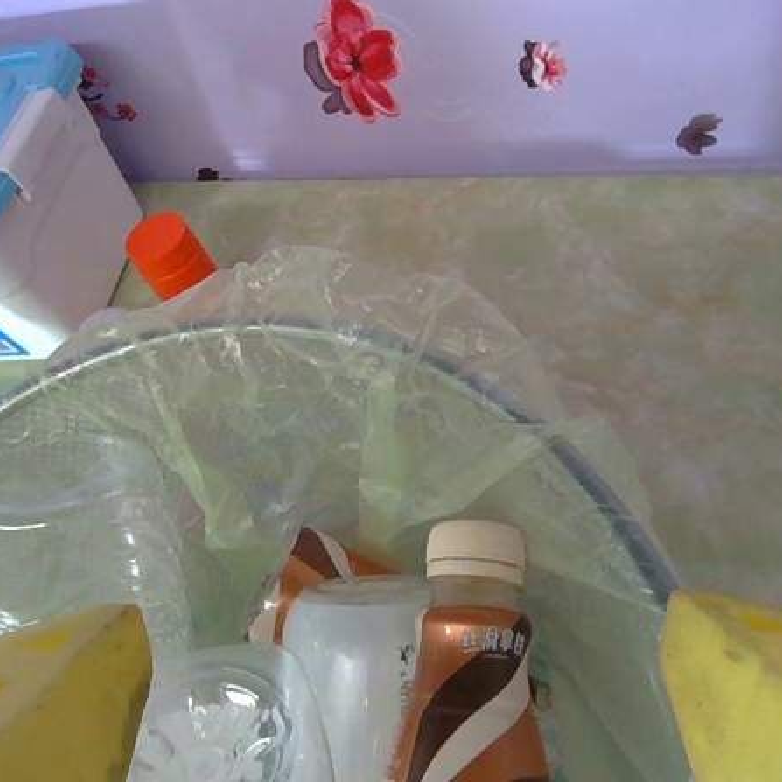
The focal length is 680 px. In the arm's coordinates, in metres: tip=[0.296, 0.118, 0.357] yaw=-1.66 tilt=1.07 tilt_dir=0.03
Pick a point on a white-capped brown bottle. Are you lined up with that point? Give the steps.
White-capped brown bottle: pixel (469, 728)
Going straight down, the gripper lands at: (502, 740)
Offset right in the image ≈ -0.008 m
Offset up in the image ≈ 0.003 m
Image right, in the arm's axes = (cos(yaw), sin(yaw)) = (cos(-1.66), sin(-1.66)) = (-0.089, -0.996)
Image up, in the arm's axes = (-sin(yaw), cos(yaw)) = (0.996, -0.089)
Move = offset right × image right + offset up × image up = -0.008 × (-0.089, -0.996) + 0.003 × (0.996, -0.089) = (0.004, 0.008) m
New position = tip + move = (0.296, 0.118) + (0.004, 0.008) = (0.300, 0.126) m
Distance to move = √(0.004² + 0.008²) = 0.009 m
Lined up (within 0.02 m)? 0.009 < 0.02, so yes
